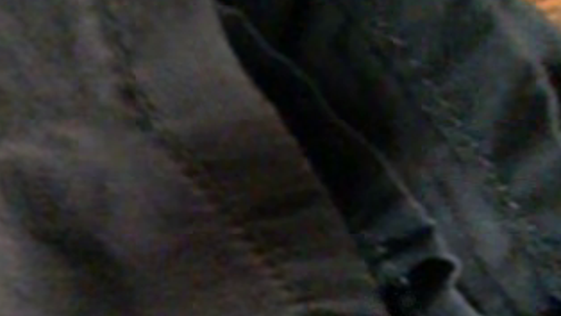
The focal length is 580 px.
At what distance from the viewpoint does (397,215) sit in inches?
3.86

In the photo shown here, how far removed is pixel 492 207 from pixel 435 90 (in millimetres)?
21

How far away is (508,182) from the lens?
98 mm

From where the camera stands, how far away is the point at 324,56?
102mm

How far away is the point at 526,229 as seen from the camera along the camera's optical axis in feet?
0.321

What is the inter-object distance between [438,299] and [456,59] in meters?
0.038

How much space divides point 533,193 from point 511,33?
0.081 feet

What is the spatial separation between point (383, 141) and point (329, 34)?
20mm

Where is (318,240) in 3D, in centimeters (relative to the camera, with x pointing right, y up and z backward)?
(0.7, -1.5, -10.5)

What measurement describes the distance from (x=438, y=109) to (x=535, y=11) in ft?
0.061

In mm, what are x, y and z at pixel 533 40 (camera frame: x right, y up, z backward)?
(37, 17, -95)

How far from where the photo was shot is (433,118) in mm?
99

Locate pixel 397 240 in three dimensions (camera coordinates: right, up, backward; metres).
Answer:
(0.019, -0.014, -0.099)

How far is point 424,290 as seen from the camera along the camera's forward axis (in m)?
0.098

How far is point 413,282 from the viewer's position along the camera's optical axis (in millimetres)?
99

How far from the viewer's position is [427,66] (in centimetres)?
9.7

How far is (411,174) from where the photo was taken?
0.102m

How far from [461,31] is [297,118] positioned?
0.029m
